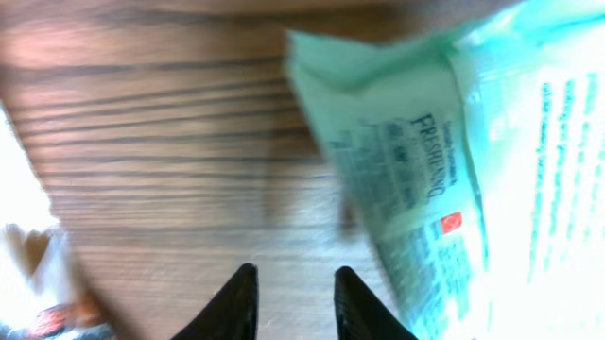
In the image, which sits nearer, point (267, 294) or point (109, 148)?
point (109, 148)

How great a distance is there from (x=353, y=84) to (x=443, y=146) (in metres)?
0.031

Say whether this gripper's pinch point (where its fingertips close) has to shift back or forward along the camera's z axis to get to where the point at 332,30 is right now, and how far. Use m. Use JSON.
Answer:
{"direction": "back", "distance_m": 0.018}

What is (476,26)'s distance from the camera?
0.072m

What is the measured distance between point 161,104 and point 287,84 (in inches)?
1.56

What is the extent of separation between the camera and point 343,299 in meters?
0.081

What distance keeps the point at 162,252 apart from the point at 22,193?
0.180 ft

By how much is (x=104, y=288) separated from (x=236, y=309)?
0.105 m

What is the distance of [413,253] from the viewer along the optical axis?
0.103m

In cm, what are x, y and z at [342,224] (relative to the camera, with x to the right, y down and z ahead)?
(1.4, 1.9, 10.2)

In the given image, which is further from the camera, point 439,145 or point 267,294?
point 267,294

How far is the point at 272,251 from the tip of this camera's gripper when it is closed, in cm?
2.1

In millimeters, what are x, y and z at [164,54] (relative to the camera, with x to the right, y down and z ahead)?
(-38, -32, 85)

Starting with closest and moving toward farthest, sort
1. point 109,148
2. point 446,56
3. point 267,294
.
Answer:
point 446,56 < point 109,148 < point 267,294

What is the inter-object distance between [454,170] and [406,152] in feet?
0.049

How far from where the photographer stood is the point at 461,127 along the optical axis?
82mm

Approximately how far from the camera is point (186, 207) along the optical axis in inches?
4.29

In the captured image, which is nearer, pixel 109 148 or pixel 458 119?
pixel 458 119

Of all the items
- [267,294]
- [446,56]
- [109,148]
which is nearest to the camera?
[446,56]

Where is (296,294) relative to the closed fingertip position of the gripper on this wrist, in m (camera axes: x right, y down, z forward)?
(-0.001, 0.015, 0.026)

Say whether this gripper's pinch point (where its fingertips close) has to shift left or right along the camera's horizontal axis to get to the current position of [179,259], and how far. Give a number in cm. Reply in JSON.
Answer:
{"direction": "left", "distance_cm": 4.8}

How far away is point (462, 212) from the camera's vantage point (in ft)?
0.309

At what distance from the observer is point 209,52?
3.29 inches

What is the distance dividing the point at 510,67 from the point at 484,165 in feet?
0.088

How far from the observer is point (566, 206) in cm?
9.0

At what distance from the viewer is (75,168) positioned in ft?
0.355

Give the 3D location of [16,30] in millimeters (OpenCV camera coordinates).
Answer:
(-82, -40, 89)
